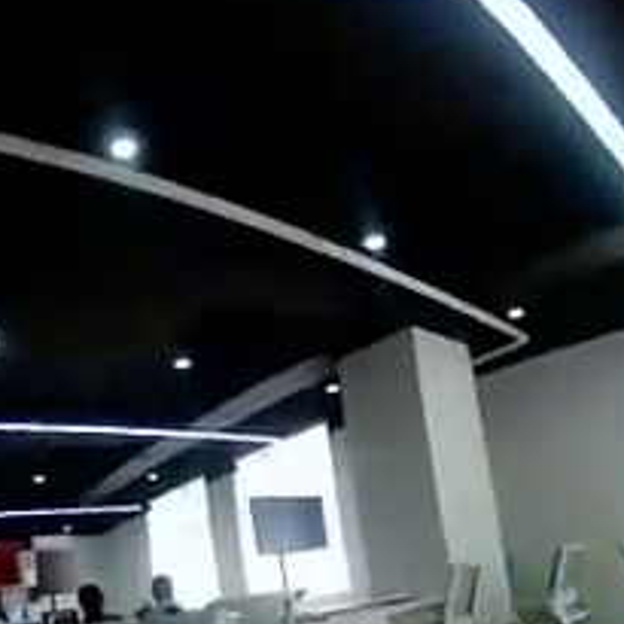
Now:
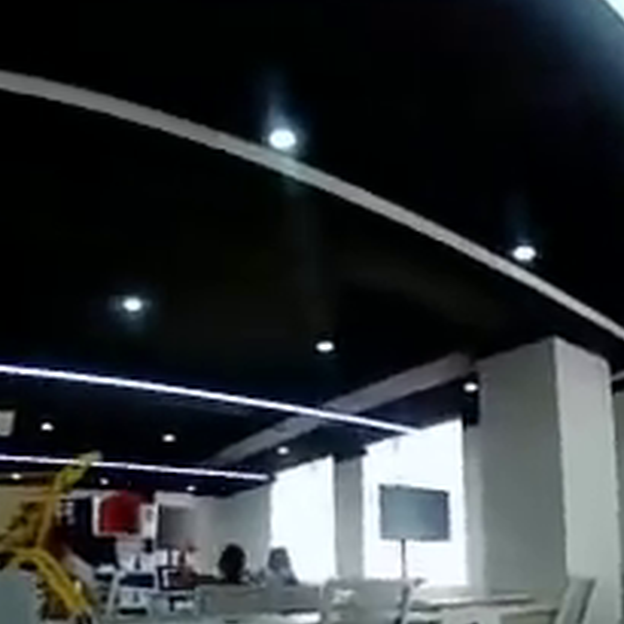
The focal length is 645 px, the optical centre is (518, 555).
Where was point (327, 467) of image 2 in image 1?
[199, 488]
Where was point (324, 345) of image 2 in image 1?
[182, 362]
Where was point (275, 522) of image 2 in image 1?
[154, 551]
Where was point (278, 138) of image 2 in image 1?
[118, 148]
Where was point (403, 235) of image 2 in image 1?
[251, 239]
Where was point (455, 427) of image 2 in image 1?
[321, 431]
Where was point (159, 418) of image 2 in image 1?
[28, 460]
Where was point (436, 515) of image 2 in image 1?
[312, 523]
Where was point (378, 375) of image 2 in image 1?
[241, 387]
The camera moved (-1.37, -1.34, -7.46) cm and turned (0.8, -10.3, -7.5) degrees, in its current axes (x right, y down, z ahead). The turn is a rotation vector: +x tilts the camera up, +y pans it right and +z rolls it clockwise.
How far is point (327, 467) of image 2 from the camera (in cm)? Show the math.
Same point in image 1: (199, 488)
Lens distortion: too large to triangulate
Estimated depth ≈ 649.9 cm
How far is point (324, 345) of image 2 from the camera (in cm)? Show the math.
Same point in image 1: (182, 362)
Lens distortion: too large to triangulate
Estimated depth ≈ 462.7 cm
